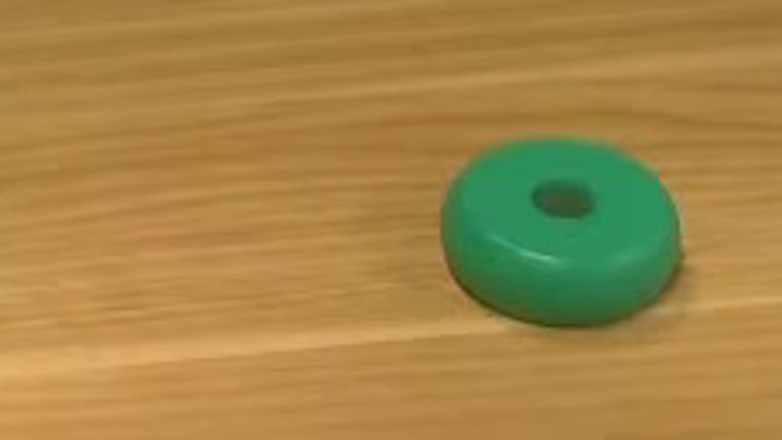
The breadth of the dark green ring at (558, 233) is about 2 in.
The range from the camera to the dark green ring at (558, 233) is 12 in.
